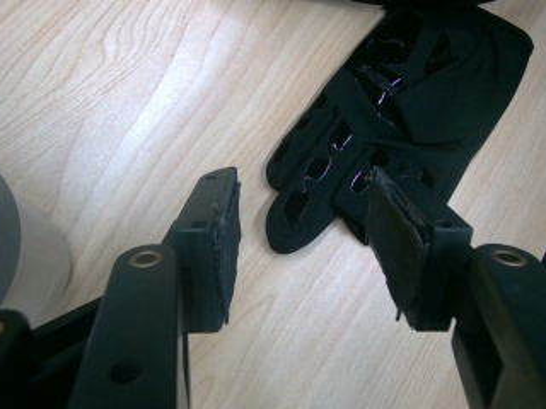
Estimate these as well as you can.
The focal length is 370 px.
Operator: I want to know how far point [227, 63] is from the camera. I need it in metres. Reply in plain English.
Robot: Measured from the camera, point [227, 63] is 0.216 m away.
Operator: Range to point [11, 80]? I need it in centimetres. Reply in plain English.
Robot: Along the camera's viewing axis, point [11, 80] is 19.2 cm out.
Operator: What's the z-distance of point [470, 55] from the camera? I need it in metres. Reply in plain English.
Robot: From the viewpoint of this photo, point [470, 55] is 0.230 m away.
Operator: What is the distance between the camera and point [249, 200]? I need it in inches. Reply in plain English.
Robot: Point [249, 200] has a depth from the camera of 7.9 in.
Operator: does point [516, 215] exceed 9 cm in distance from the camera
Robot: Yes
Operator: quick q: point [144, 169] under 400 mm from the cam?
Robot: Yes
